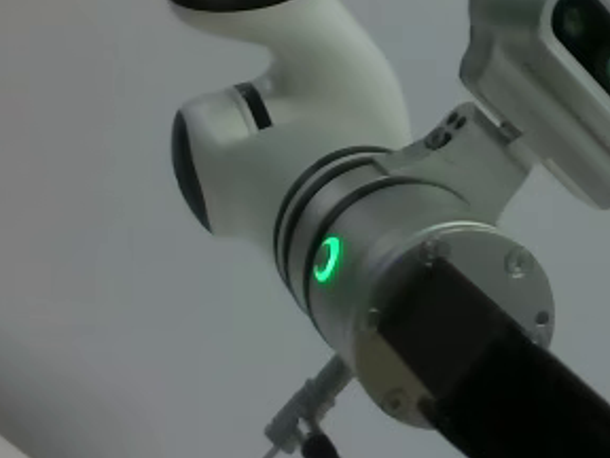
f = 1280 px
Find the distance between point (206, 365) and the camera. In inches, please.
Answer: Point (206, 365) has a depth from the camera of 29.4 inches.
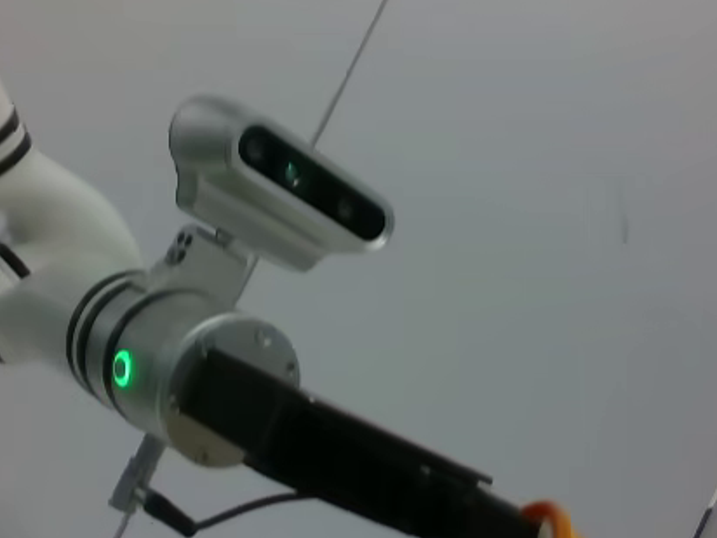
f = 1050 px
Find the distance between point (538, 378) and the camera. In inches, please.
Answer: Point (538, 378) has a depth from the camera of 32.6 inches.
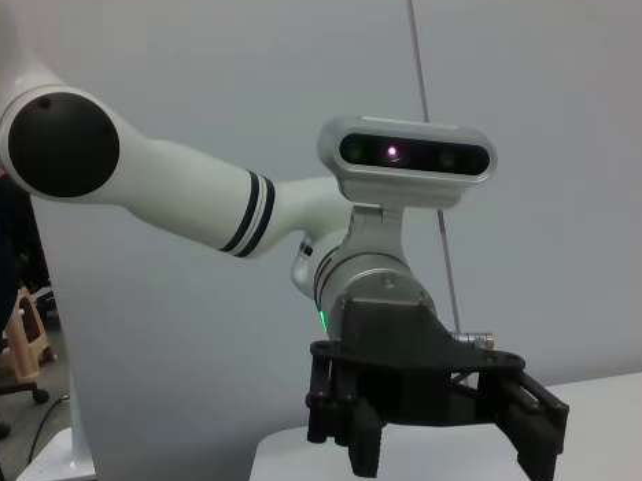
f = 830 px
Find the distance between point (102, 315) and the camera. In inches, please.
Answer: Point (102, 315) has a depth from the camera of 34.4 inches.
